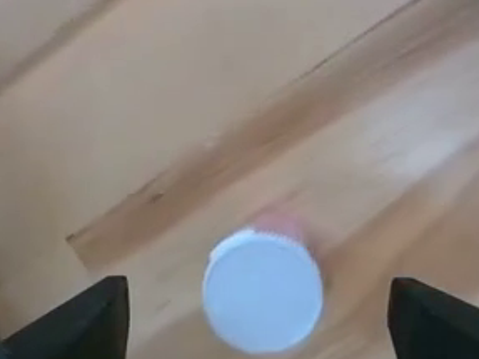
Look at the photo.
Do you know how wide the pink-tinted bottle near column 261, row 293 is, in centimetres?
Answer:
About 2.7 centimeters.
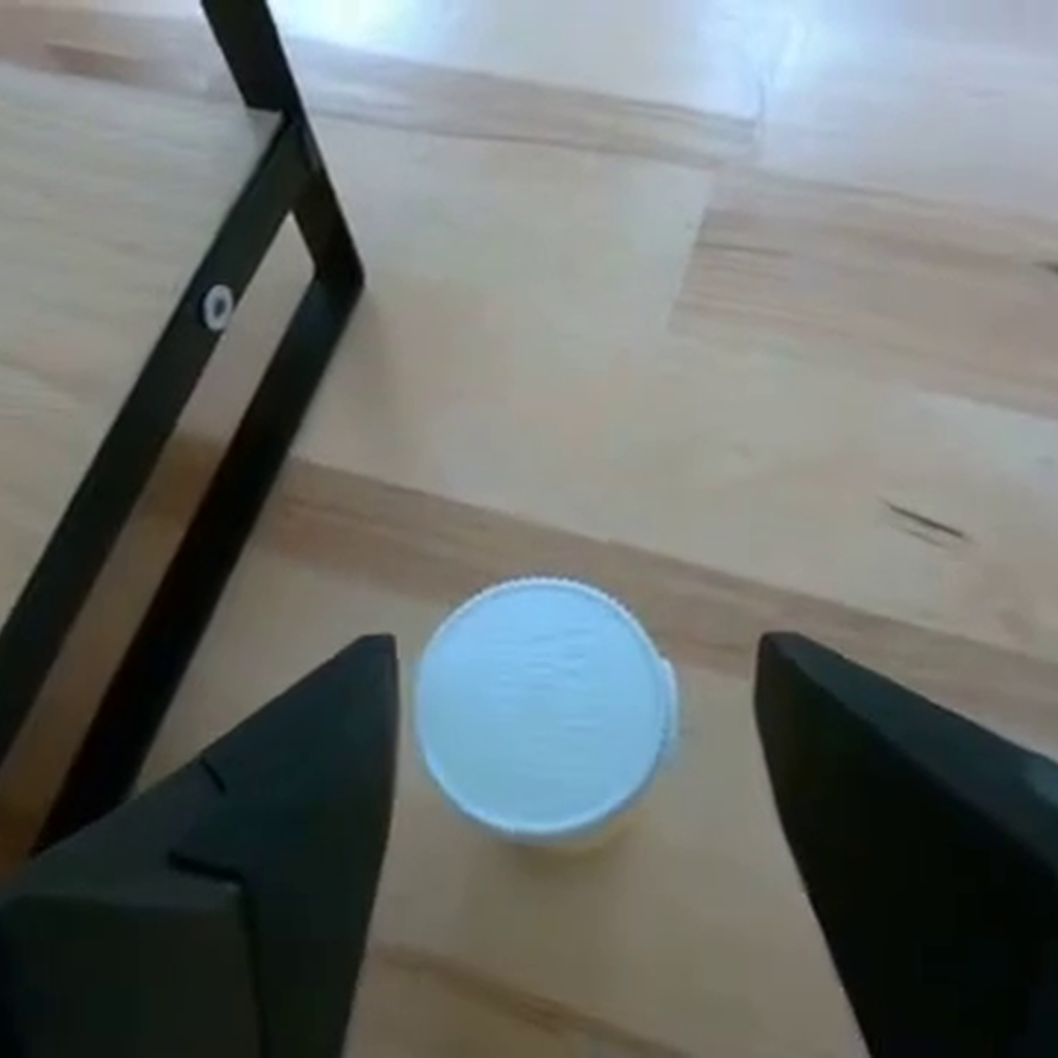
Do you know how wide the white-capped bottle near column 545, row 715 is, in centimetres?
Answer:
About 2.7 centimeters.
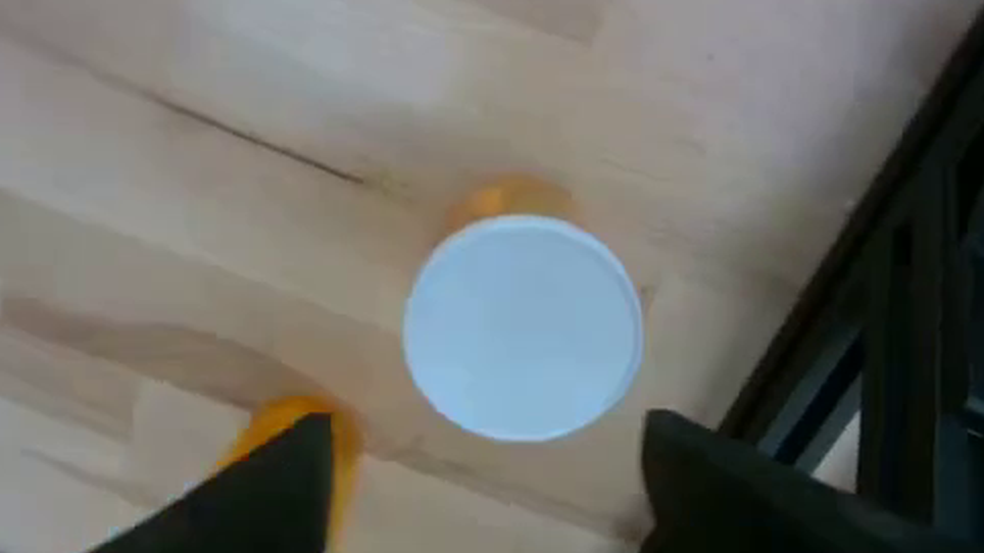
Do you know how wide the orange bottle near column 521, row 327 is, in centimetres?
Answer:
About 4.5 centimeters.
